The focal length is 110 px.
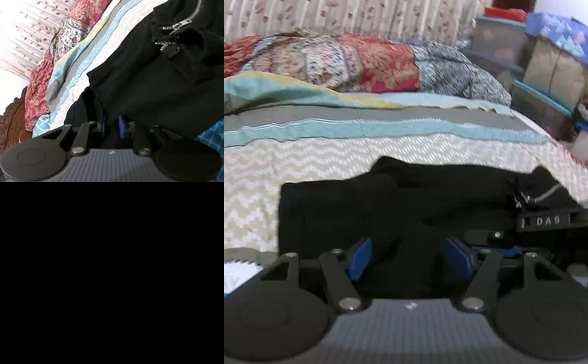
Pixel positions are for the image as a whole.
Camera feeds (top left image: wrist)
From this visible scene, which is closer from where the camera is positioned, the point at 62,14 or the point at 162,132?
the point at 162,132

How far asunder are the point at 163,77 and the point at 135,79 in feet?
0.16

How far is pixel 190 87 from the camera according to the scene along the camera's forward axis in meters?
0.10

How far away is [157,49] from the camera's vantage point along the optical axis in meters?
0.15

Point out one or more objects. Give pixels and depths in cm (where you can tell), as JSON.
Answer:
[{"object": "carved wooden headboard", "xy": [10, 122]}, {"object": "zipper", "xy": [176, 26]}, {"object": "leaf-print curtain", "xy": [22, 31], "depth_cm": 88.5}, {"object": "pants", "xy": [159, 84], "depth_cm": 14.2}]

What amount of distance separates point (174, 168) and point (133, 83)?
0.491 feet

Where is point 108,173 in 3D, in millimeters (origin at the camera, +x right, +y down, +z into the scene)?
(-2, 36, 40)

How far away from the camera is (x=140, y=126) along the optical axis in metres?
0.09

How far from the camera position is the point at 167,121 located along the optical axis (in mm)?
116

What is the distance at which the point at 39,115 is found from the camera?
2.720 feet

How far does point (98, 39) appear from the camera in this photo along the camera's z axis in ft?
1.51

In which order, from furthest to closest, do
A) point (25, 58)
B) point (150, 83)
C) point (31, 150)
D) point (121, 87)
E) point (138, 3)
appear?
point (25, 58) > point (138, 3) > point (121, 87) > point (150, 83) > point (31, 150)

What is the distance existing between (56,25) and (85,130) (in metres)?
1.32

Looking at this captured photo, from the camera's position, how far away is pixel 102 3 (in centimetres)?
48.4

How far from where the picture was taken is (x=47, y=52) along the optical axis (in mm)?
898

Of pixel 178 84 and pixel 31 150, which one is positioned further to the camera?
pixel 178 84

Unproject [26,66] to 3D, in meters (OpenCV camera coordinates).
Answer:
(-1.156, -0.328, 1.189)

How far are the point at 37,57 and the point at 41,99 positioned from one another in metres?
0.68
